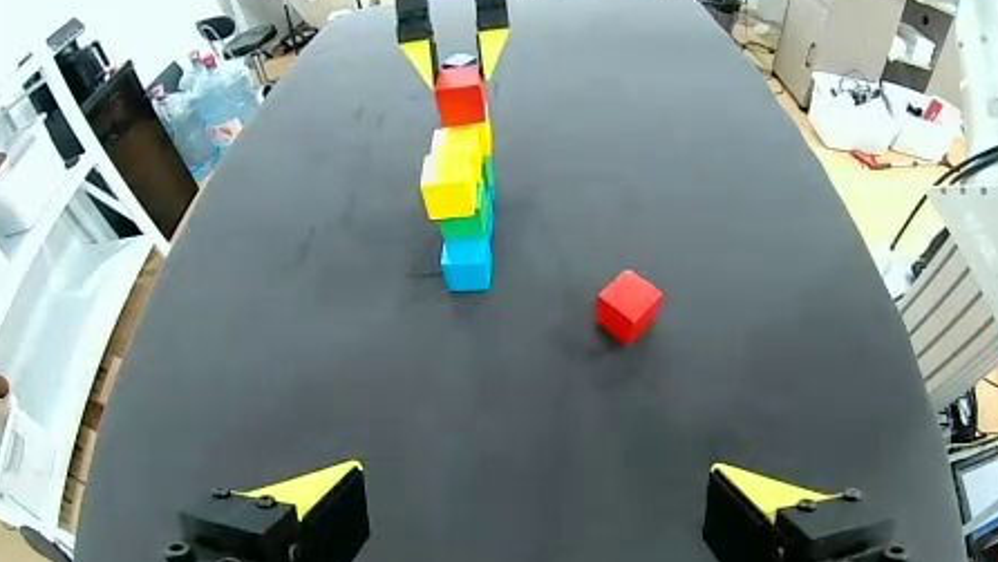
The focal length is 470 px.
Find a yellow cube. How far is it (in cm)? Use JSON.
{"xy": [450, 182], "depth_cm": 27.8}
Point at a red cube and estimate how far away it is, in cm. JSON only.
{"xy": [629, 305], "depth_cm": 29.1}
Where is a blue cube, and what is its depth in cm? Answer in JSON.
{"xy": [464, 256], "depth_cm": 31.8}
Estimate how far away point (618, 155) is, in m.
0.422
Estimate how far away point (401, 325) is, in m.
0.323
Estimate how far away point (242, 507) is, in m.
0.068
